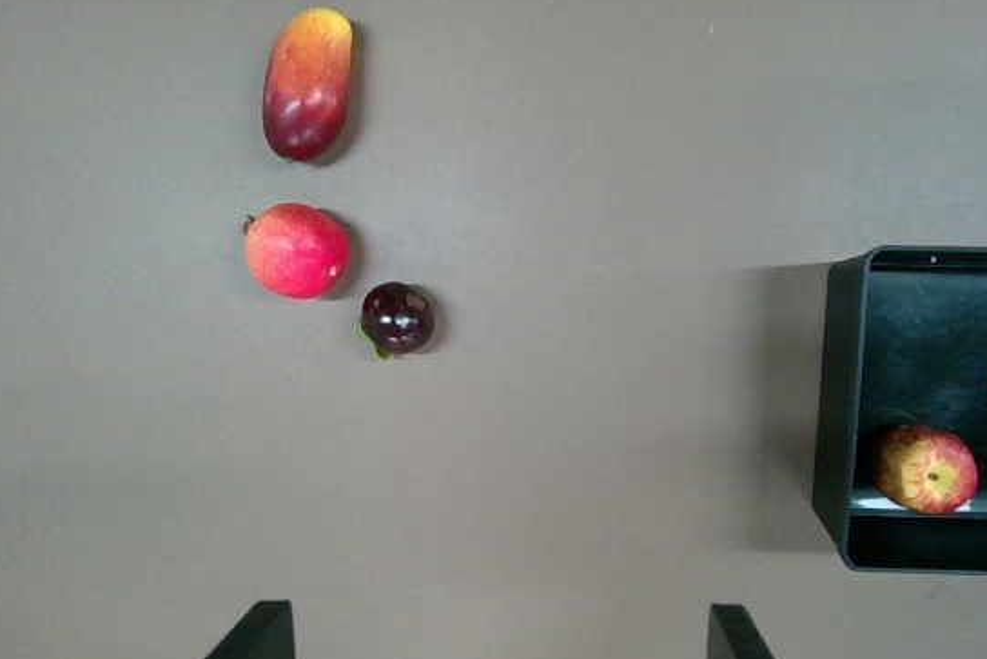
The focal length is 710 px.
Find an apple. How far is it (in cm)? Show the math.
Position in the image: (924, 465)
Endpoints: (912, 509), (939, 428)
Size in the image = sqrt((939 - 912)^2 + (509 - 428)^2) = 85 px
True size: about 6.8 cm
Depth = focal length * true size / size in the image = 710 * 6.8 / 85 = 56.8 cm
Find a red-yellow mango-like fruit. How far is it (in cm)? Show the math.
Position in the image: (307, 75)
Endpoints: (300, 161), (312, 9)
Size in the image = sqrt((312 - 300)^2 + (161 - 9)^2) = 152 px
True size: about 11.7 cm
Depth = focal length * true size / size in the image = 710 * 11.7 / 152 = 54.7 cm
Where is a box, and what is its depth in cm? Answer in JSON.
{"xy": [931, 329], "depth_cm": 59.5}
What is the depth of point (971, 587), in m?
0.63
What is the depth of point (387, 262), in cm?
61.4
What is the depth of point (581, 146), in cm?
59.1
